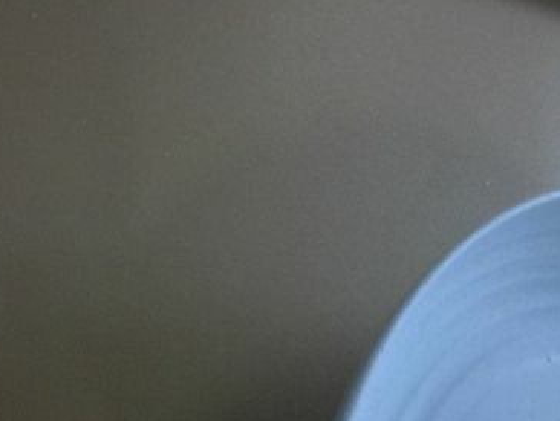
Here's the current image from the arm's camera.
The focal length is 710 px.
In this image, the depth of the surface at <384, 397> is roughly 19 centimetres.
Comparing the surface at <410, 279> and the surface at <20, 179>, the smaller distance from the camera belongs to the surface at <20, 179>.
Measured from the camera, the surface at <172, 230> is 22 centimetres away.
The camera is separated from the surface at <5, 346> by 20 centimetres.
